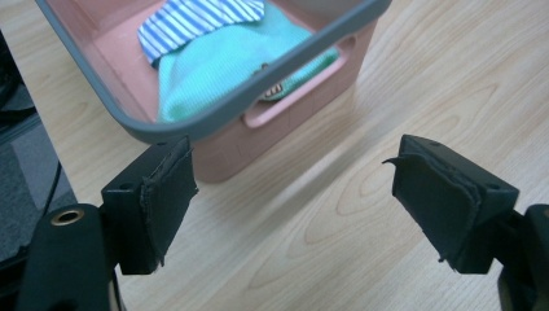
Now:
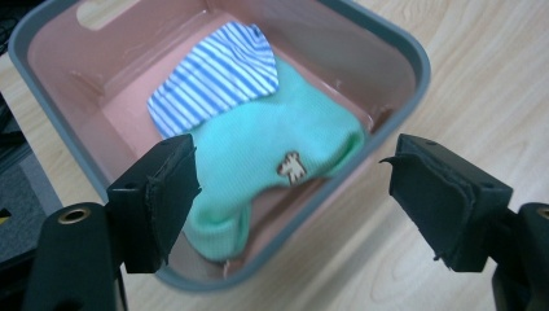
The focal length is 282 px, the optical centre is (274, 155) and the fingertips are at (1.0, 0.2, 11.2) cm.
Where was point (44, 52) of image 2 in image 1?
out of view
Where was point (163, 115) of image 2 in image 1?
[151, 40]
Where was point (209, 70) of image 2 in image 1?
[199, 1]
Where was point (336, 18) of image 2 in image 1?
out of view
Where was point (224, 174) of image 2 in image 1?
[202, 80]
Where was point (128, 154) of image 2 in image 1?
[115, 77]
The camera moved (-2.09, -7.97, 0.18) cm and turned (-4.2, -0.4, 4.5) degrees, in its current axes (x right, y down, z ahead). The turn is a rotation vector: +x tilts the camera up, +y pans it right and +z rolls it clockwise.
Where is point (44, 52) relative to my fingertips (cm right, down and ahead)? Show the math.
Match in image 1: out of view, so can't triangulate
Depth ≈ 23.5 cm
Right of the camera ≈ -19.4 cm
Down from the camera ≈ -8.7 cm
Offset = (right, down, depth) - fingertips = (-19.4, -8.7, 23.5) - (1.0, 0.2, 11.2) = (-20.4, -8.9, 12.3) cm
Would the fingertips close on that exact spot? no
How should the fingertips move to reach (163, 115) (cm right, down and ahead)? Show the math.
Match in image 1: (151, 40)
Lens distortion: small
Corrected for the turn = (151, 40) rotated by (4.2, 0.4, -4.5) degrees = (140, 26)
Shift in y = 26 - 115 = -89 px
Pixels from centre = 26 - 155 = -129 px
Depth = (focal length × move down - pixels from centre × move ahead) / shift = (282 × (-7.97) - (-129) × 0.18) / (-89) = (-2247.54 - (-23.22)) / (-89) = -2224.32 / (-89) = 25.0 cm
Right of the camera = (x - centre x) × depth / focal length = (163 - 274) × 25.0 / 282 = -9.8 cm
Down from the camera = (y - centre y) × depth / focal length = (115 - 155) × 25.0 / 282 = -3.5 cm
Offset = (right, down, depth) - fingertips = (-9.8, -3.5, 25.0) - (1.0, 0.2, 11.2) = (-10.8, -3.7, 13.8) cm
Would the fingertips close on that exact spot? no
